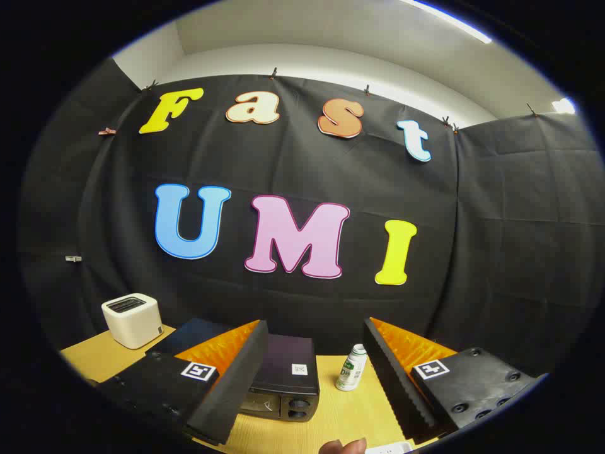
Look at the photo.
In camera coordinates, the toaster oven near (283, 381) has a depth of 10.5 in.
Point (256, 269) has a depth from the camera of 29.0 in.
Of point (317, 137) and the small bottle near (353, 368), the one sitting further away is point (317, 137).
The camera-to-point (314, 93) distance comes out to 33.7 in.
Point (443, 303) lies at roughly 32.1 in from the camera.
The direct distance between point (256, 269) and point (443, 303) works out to 36.8 in.
